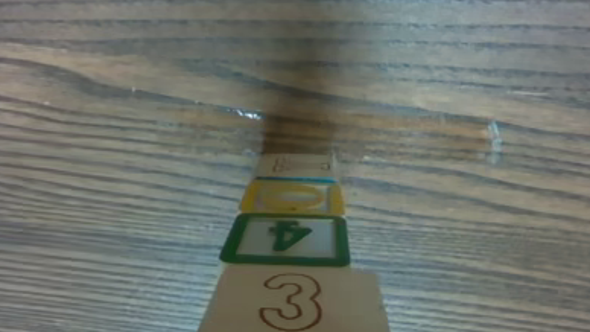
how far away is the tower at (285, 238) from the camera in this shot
It's 11.7 centimetres away.
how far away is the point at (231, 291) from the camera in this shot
It's 8.7 centimetres away.
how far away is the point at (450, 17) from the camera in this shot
It's 17.6 centimetres away.
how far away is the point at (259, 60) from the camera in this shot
It's 18.4 centimetres away.
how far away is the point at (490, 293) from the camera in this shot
It's 20.3 centimetres away.
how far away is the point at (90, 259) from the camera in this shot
It's 21.0 centimetres away.
